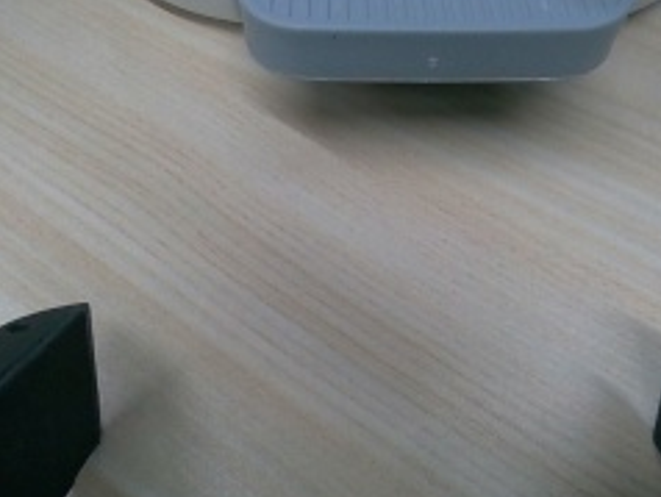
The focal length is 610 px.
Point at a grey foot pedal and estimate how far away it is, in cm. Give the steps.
Position in the image: (359, 15)
Endpoints: (245, 16), (623, 16)
Apparent size = 623 - 245 = 378 px
Physical size ≈ 6.2 cm
Depth = focal length × physical size / apparent size = 610 × 6.2 / 378 = 10.0 cm
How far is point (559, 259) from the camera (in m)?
0.114
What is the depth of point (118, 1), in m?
0.146
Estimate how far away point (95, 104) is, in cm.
13.1
